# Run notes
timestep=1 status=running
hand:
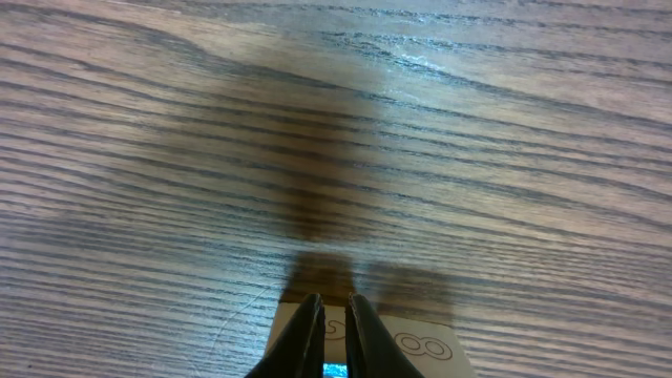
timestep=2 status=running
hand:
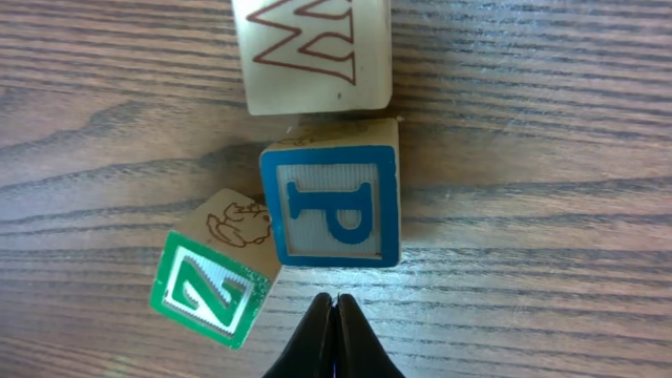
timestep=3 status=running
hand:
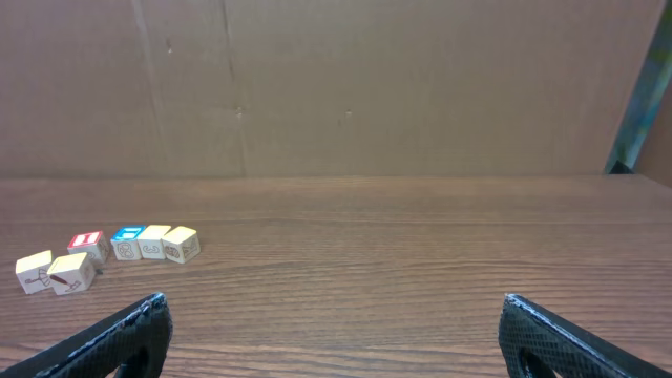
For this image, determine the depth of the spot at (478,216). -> 49.4 centimetres
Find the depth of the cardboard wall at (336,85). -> 56.5 centimetres
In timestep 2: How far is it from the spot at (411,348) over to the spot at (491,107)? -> 8.9 centimetres
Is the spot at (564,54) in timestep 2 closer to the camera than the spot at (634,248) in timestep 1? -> Yes
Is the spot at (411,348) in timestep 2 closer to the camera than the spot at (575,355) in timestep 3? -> No
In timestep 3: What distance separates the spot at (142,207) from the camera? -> 54.4 centimetres
